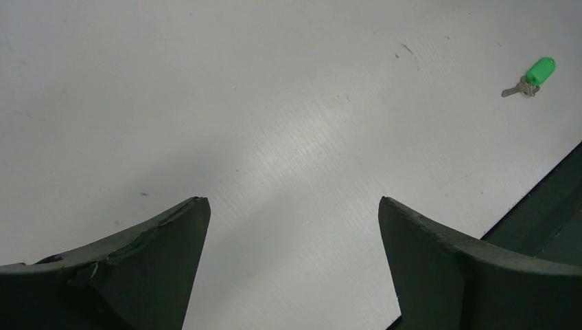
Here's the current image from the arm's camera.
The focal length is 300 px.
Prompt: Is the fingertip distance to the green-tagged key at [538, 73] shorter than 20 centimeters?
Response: no

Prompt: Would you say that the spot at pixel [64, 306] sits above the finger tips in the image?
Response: no

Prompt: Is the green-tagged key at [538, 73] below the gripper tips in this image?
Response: no

